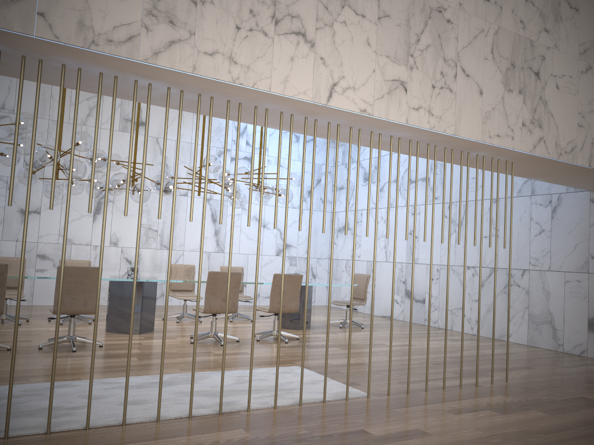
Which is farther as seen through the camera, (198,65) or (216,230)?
(216,230)

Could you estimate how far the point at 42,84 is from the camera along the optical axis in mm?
10394

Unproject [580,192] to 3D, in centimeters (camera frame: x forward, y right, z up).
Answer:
(795, 438, 47)

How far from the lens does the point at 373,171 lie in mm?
12419

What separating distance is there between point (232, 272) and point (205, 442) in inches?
149

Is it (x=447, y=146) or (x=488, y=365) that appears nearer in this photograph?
(x=447, y=146)

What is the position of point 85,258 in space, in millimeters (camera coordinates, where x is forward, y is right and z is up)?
(10708, -4401, -755)

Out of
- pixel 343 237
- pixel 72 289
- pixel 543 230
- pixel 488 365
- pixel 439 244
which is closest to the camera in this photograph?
pixel 72 289

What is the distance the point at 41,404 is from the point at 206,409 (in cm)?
124

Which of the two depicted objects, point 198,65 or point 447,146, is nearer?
point 198,65

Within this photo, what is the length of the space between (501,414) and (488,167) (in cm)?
318

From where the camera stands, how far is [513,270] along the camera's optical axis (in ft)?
29.1

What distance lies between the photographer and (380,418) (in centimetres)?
409

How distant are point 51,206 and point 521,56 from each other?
4848 millimetres

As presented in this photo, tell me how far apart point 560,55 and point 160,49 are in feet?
15.2

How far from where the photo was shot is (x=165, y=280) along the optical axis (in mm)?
6970

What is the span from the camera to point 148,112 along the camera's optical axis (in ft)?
12.3

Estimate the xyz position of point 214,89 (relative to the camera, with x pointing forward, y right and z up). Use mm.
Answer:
(3976, -639, 1029)

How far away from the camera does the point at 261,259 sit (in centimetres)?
1276

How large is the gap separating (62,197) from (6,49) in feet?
25.3

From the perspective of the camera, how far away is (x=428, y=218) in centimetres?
1072

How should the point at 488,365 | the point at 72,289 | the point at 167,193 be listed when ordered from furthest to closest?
the point at 167,193 → the point at 488,365 → the point at 72,289

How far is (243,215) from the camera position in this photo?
41.2 feet
